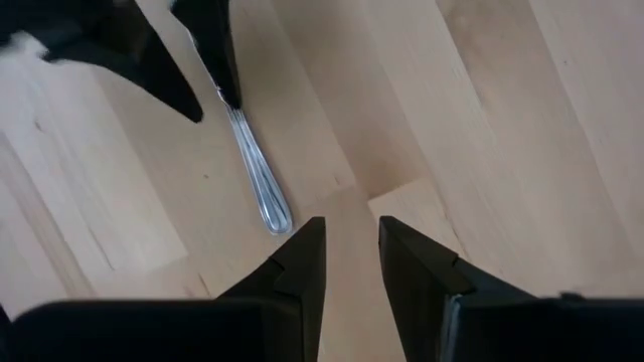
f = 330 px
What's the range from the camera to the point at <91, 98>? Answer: 24 cm.
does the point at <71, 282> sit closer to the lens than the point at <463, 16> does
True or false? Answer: False.
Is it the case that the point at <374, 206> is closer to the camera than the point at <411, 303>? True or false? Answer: False.
